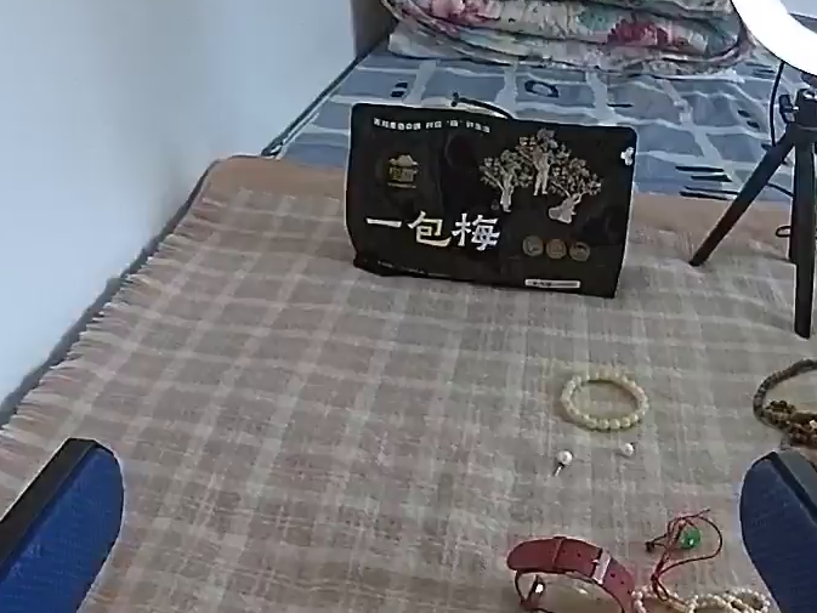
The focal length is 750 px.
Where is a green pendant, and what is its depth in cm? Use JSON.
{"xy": [686, 541], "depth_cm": 38.3}
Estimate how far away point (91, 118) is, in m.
0.56
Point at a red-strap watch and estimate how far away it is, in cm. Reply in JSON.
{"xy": [562, 572], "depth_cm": 32.0}
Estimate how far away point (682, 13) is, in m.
1.30
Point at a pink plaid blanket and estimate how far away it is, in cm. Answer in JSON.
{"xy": [301, 420], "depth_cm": 47.4}
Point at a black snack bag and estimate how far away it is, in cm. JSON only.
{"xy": [489, 214], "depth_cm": 61.7}
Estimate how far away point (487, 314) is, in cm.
59.5
